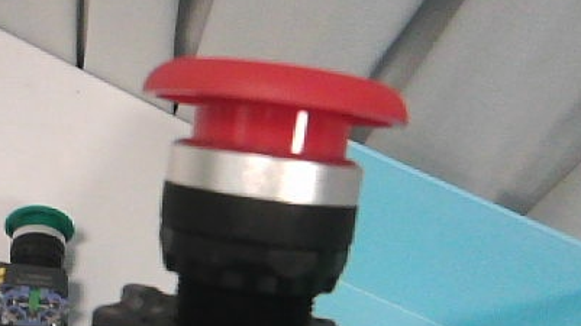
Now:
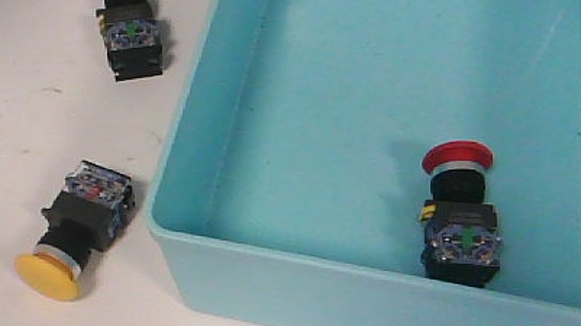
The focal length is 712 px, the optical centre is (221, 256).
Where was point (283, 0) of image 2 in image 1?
hidden
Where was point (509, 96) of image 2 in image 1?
out of view
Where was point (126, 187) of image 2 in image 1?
out of view
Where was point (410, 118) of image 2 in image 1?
out of view
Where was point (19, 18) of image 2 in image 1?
out of view
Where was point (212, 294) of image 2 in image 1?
out of view
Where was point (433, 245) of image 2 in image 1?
out of view
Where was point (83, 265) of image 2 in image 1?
out of view
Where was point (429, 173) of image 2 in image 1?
out of view
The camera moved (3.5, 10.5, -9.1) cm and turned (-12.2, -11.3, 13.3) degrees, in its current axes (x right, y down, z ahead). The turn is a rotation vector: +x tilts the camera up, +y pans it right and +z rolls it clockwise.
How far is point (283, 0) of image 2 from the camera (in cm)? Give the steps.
Same point in image 1: hidden, so can't triangulate
Depth by eye ≈ 51.2 cm
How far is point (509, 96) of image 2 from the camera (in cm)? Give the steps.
Same point in image 1: out of view, so can't triangulate
Depth by eye ≈ 47.1 cm
